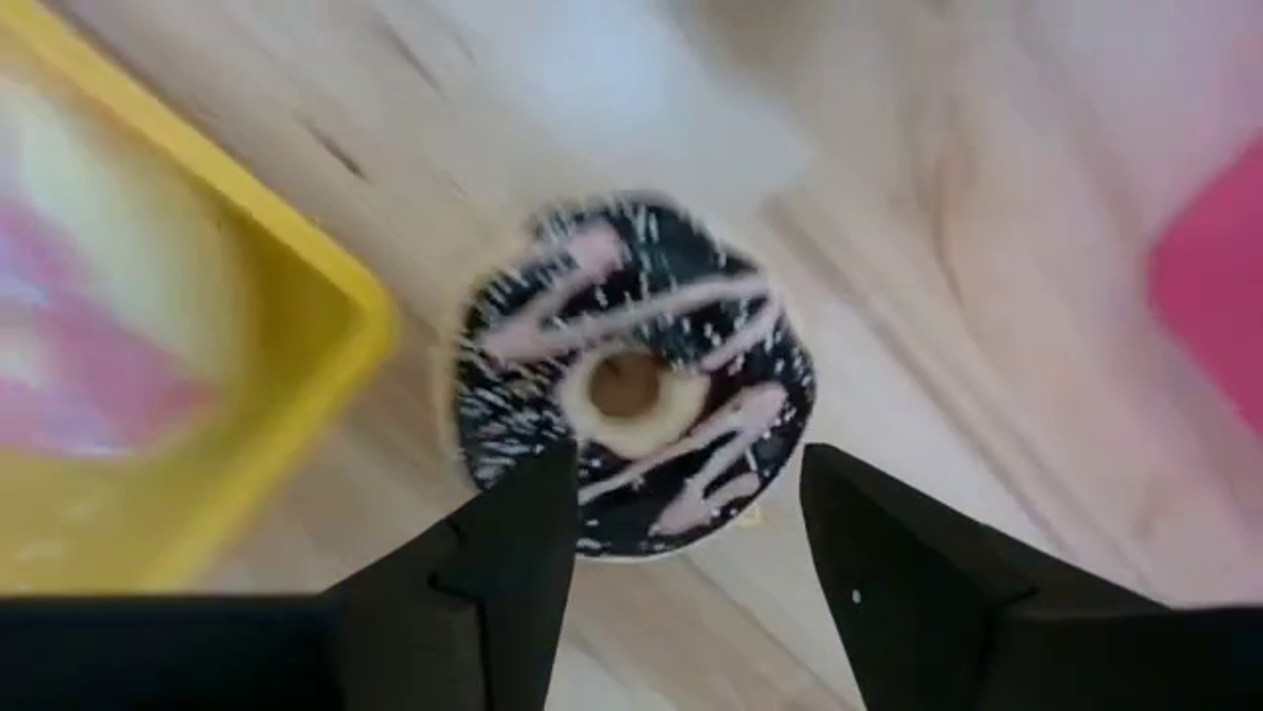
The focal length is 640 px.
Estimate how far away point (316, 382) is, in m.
0.10
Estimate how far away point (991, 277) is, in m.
0.17
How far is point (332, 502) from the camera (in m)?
0.16
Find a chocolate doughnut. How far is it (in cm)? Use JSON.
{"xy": [624, 283], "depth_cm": 12.7}
